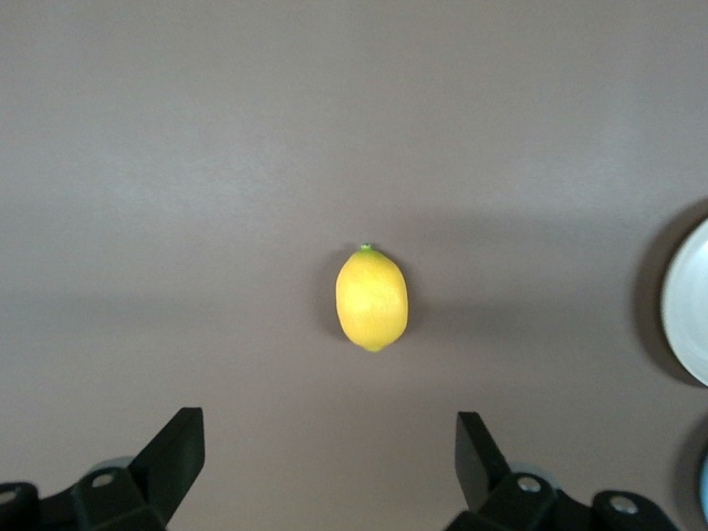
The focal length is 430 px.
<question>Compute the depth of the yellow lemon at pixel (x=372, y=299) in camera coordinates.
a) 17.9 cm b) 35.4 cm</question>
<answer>b</answer>
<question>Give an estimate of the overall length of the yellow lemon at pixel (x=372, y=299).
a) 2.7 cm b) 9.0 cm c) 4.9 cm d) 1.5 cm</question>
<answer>b</answer>
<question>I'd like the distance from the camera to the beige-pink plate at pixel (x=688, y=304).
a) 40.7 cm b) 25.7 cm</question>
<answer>a</answer>
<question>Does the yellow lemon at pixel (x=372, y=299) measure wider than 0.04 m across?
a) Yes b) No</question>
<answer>a</answer>
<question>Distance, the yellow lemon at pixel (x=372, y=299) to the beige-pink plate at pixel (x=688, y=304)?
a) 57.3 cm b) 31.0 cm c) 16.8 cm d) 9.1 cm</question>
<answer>b</answer>
